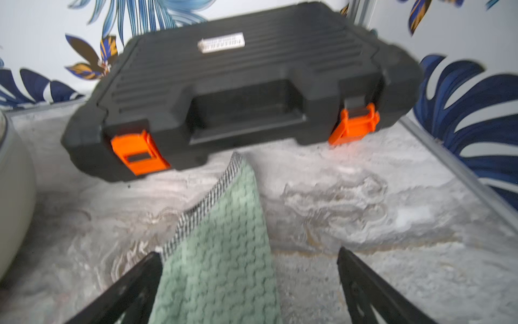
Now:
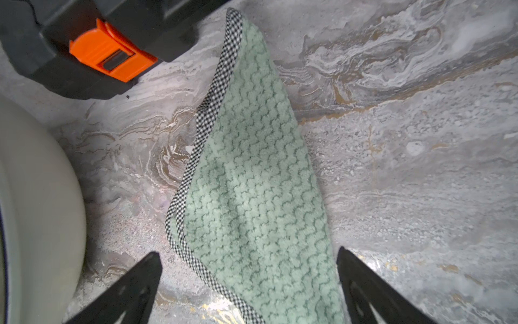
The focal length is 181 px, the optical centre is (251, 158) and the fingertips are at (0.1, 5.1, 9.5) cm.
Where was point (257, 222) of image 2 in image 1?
out of view
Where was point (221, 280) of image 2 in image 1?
out of view
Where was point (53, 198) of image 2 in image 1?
out of view
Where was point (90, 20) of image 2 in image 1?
[139, 128]
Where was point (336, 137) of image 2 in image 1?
[307, 278]
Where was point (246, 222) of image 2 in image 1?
out of view
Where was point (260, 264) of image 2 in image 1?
out of view
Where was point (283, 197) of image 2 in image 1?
out of view
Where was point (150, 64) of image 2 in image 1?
[163, 168]
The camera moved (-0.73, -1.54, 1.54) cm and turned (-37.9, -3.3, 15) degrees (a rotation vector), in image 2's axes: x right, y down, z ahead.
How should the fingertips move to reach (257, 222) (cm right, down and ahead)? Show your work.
Same point in image 1: out of view, so can't triangulate
Estimated depth ≈ 15.2 cm
Right of the camera ≈ 0.5 cm
Down from the camera ≈ 5.0 cm
From the fingertips = (right, down, depth) − fingertips = (0.5, 5.0, 15.2) − (0.1, 5.1, 9.5) = (0.4, -0.1, 5.7) cm
If I closed now, would that point be between the fingertips? no
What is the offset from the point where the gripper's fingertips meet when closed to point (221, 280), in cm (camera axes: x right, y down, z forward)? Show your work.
Same point in image 1: out of view, so can't triangulate
Estimated depth ≈ 15.2 cm
Right of the camera ≈ -2.4 cm
Down from the camera ≈ 9.5 cm
From the fingertips = (right, down, depth) − fingertips = (-2.4, 9.5, 15.2) − (0.1, 5.1, 9.5) = (-2.5, 4.4, 5.7) cm
If I closed now, would that point be between the fingertips? no
